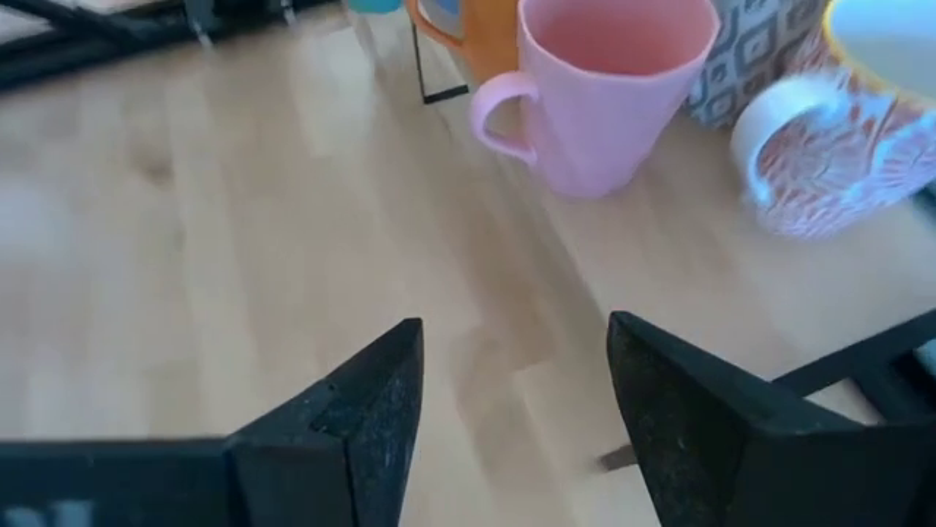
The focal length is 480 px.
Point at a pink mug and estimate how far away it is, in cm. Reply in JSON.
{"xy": [607, 88], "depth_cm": 19.8}
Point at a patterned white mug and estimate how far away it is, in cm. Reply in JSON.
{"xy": [834, 147], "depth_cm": 20.4}
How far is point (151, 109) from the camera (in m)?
0.536
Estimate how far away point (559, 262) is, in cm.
42.8
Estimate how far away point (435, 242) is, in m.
0.442
